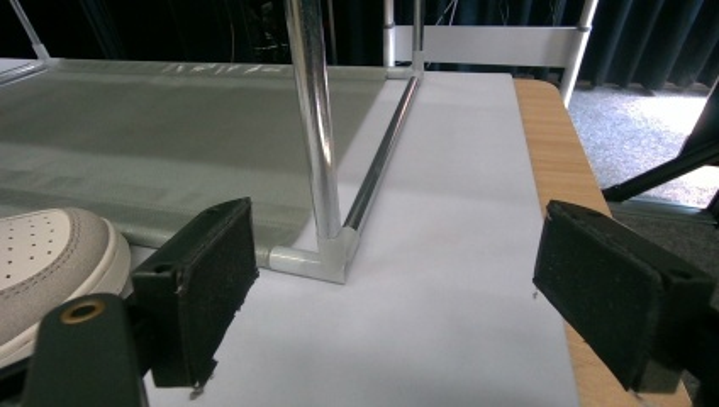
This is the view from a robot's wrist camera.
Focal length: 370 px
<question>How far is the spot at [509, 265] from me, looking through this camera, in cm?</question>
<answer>16.9cm</answer>
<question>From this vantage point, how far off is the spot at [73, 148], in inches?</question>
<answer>10.9in</answer>
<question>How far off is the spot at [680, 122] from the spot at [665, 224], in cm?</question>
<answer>69.6cm</answer>
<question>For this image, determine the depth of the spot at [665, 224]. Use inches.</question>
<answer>41.5in</answer>
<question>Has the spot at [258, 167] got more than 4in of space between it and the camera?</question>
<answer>yes</answer>
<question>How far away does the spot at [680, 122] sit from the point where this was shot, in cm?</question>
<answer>146.7cm</answer>
